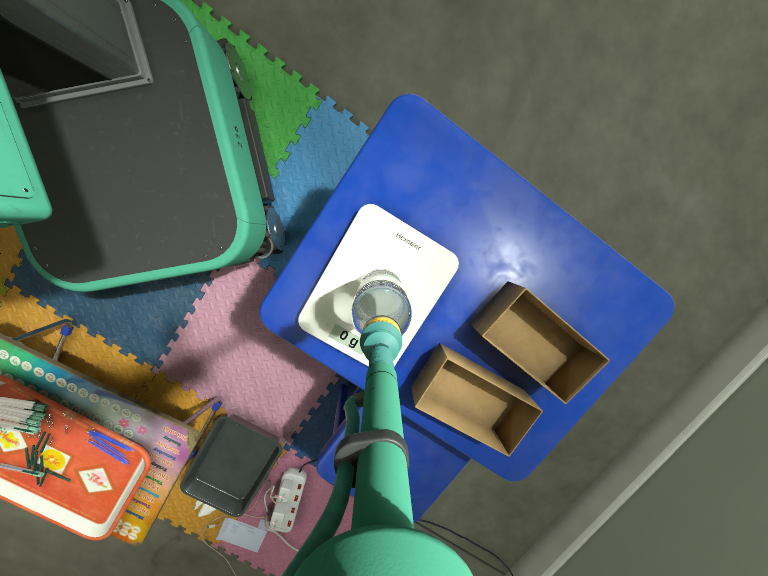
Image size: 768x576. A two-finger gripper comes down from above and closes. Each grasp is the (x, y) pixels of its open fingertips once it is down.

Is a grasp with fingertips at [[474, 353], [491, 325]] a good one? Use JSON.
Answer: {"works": false, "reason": "misses"}

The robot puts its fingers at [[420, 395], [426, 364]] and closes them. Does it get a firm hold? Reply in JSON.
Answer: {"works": false, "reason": "finger_hits_object"}

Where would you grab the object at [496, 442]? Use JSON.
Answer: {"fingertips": [[489, 393], [505, 366]]}

